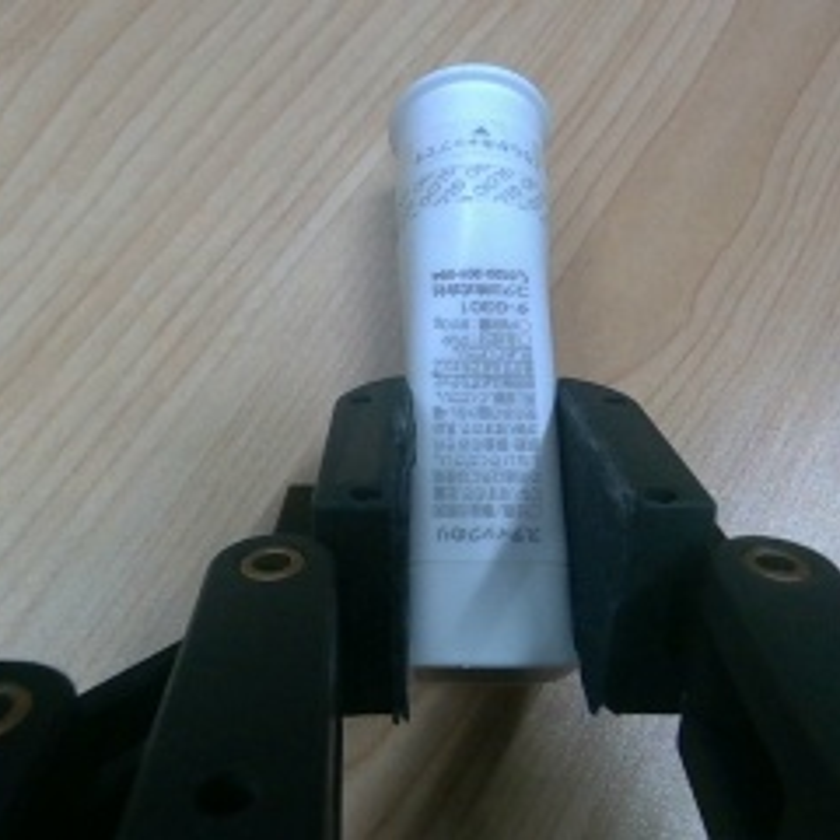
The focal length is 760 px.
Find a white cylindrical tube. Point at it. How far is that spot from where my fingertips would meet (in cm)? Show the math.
Where the fingertips would meet: at (474, 471), depth ≈ 11.4 cm
White cylindrical tube: at (488, 575), depth ≈ 8.8 cm
Ahead = object depth − fingertip depth = 8.8 − 11.4 = -2.6 cm
Right of the fingertips ≈ -0.1 cm
Down from the fingertips ≈ 1.0 cm
Total distance = √(ahead² + right² + down²) = √((-2.6)² + (-0.1)² + 1.0²) = 2.8 cm
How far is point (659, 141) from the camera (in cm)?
14.4
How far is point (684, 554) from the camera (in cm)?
7.3
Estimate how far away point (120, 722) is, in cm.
6.6
